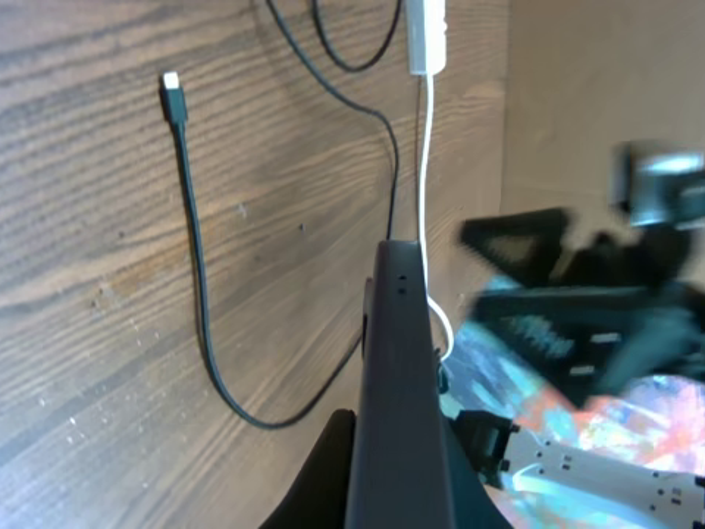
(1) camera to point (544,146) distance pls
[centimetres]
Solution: about 93.1 centimetres
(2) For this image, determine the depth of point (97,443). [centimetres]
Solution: about 28.5 centimetres
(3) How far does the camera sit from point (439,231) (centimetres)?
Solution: about 72.5 centimetres
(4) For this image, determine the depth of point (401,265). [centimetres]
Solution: about 11.7 centimetres
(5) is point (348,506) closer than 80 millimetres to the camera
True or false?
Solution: true
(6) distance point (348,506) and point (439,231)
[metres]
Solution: about 0.683 metres
